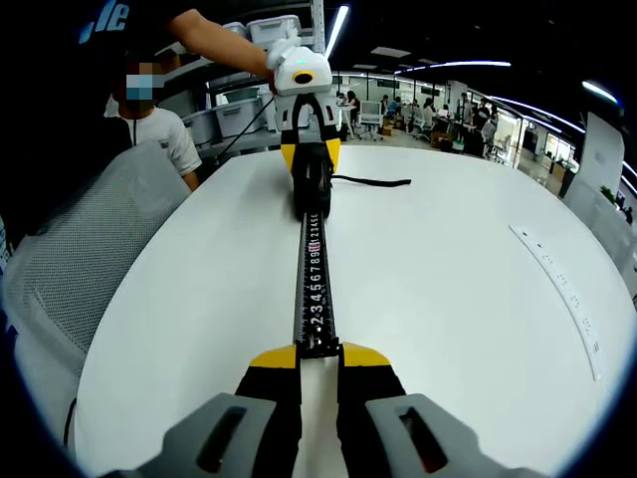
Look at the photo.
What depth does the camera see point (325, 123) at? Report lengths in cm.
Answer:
26.1
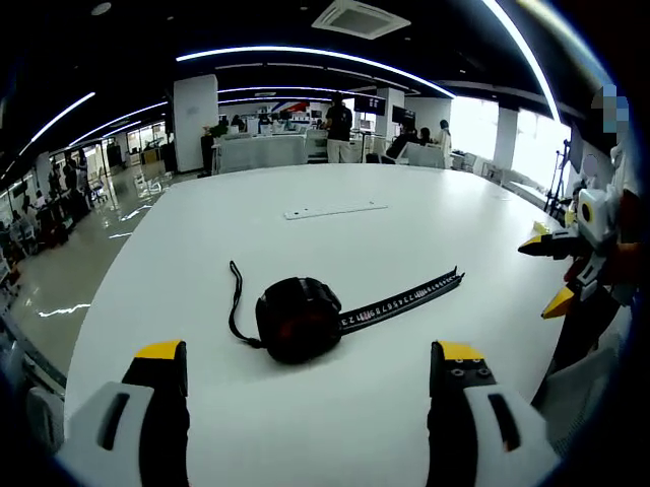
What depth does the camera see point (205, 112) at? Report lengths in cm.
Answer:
379.5
